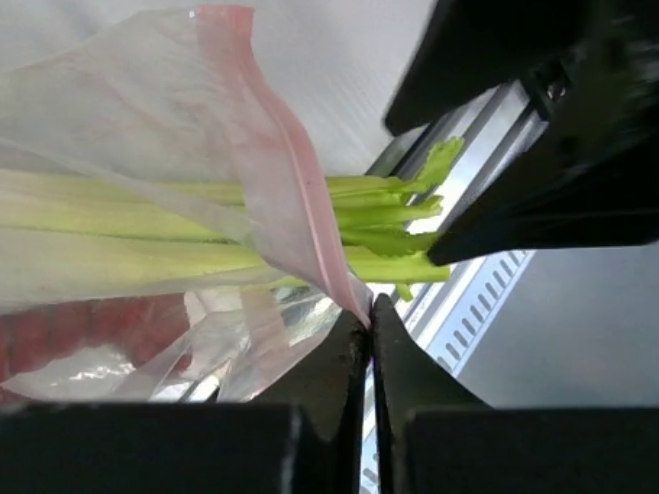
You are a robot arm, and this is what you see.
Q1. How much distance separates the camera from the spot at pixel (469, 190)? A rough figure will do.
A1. Estimated at 40 centimeters.

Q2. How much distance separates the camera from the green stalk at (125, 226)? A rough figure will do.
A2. Estimated at 27 centimeters.

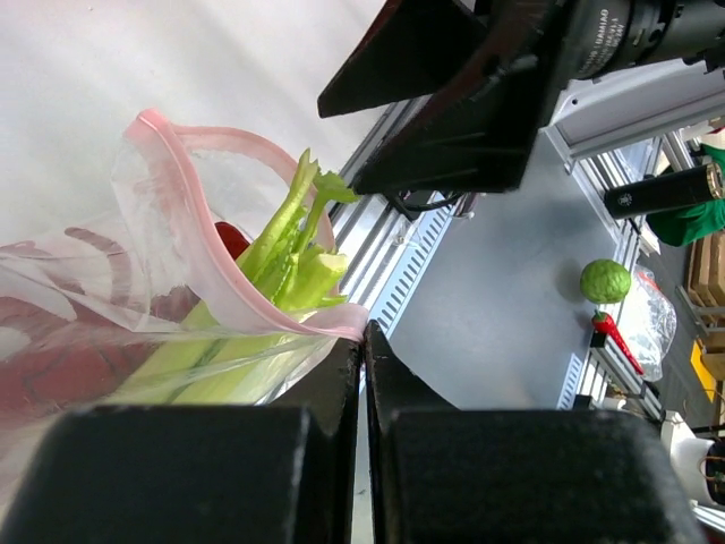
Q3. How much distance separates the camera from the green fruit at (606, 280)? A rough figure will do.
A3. Estimated at 71 centimeters.

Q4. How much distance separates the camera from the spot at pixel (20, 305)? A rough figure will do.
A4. Estimated at 28 centimeters.

